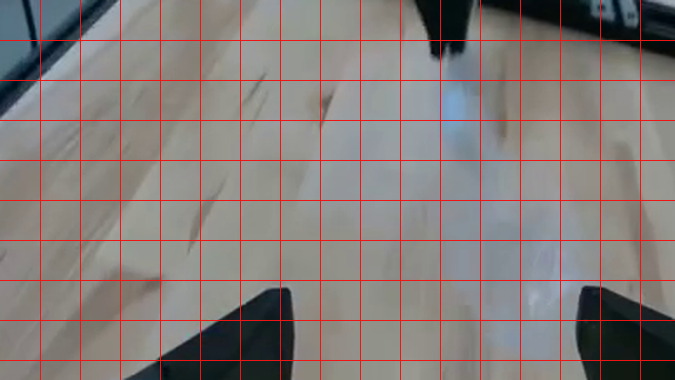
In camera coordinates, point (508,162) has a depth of 393 millimetres.
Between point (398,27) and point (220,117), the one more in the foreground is point (220,117).
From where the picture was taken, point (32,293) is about 275 millimetres away.
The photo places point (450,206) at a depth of 355 millimetres.
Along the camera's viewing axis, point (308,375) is 263 millimetres out.
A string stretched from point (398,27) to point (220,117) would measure 198 millimetres.
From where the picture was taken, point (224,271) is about 299 millimetres away.
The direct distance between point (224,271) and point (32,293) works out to 89 millimetres.
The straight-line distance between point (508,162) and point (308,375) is 217 millimetres.
